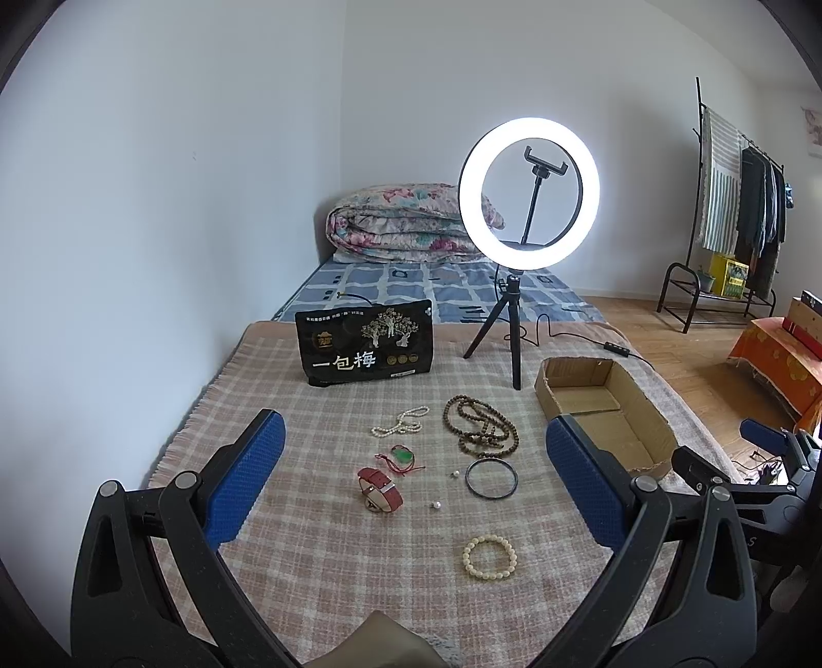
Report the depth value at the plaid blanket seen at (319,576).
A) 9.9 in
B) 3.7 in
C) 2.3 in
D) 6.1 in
A
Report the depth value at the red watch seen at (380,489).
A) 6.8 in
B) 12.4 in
B
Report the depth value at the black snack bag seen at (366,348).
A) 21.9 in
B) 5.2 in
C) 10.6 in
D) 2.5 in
A
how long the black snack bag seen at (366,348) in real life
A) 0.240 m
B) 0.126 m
A
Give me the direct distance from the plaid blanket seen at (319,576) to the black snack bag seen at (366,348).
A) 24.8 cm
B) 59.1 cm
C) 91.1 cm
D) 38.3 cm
D
